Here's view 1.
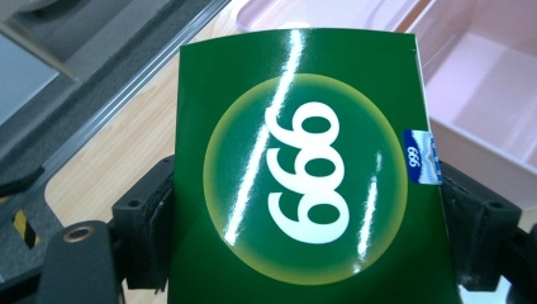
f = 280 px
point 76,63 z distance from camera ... 133.6 centimetres
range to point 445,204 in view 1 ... 7.5 centimetres
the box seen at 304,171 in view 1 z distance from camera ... 7.4 centimetres
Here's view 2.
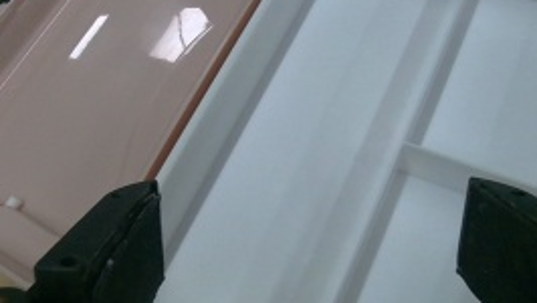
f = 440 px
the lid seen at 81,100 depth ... 25.0 centimetres
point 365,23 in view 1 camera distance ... 28.1 centimetres
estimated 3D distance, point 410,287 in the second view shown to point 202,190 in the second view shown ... 9.4 centimetres
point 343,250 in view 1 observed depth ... 7.1 centimetres
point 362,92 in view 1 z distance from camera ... 7.8 centimetres
